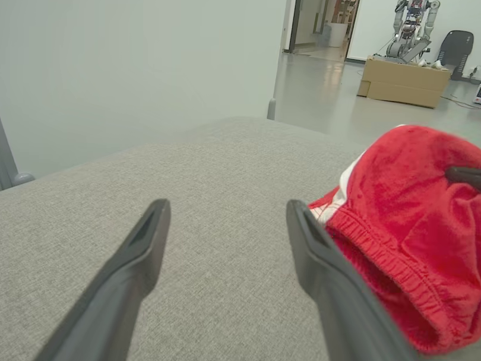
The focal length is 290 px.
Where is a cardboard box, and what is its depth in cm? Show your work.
Position in the image: (399, 82)
Endpoints: (362, 75), (443, 91)
Size in pixels = sqrt((443 - 362)^2 + (91 - 75)^2) = 83 px
True size: about 76.9 cm
Distance from the camera = focal length * true size / size in pixels = 290 * 76.9 / 83 = 268.7 cm
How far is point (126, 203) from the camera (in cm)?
29.6
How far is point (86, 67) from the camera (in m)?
0.616
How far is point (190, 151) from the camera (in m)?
0.426
